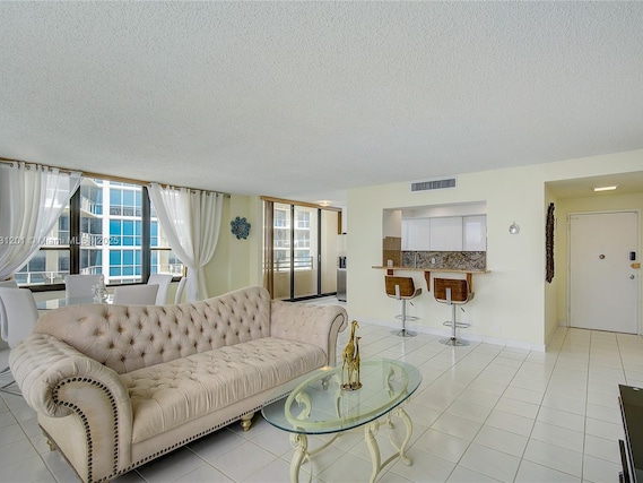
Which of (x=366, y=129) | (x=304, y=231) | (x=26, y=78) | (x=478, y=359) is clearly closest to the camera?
(x=26, y=78)

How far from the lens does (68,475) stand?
6.81ft

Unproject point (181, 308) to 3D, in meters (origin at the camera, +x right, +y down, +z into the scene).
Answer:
(-1.26, 0.60, 3.12)

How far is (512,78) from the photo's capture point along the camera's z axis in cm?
220

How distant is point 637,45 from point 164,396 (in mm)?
3393

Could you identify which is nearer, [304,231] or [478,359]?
[478,359]

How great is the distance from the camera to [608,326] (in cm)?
542

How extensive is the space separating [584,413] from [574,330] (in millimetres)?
3514

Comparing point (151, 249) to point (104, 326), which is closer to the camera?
point (104, 326)

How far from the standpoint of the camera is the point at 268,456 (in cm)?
222

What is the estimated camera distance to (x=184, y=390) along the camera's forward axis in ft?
7.11

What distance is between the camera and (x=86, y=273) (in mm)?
5526

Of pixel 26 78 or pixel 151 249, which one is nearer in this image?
pixel 26 78

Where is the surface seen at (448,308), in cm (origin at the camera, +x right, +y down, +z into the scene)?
(201, 106, 527)

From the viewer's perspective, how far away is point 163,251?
6.51 m

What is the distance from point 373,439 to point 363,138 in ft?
8.87

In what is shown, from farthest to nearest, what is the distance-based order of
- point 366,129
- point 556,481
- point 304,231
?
point 304,231 > point 366,129 > point 556,481

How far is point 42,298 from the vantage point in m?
5.05

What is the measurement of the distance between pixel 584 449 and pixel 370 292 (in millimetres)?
4076

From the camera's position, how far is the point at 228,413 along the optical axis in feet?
7.75

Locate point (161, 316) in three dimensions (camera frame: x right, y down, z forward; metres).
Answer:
(-1.35, 0.63, 2.93)

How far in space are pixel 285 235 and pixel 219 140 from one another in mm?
4838

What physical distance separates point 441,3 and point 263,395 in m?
2.67
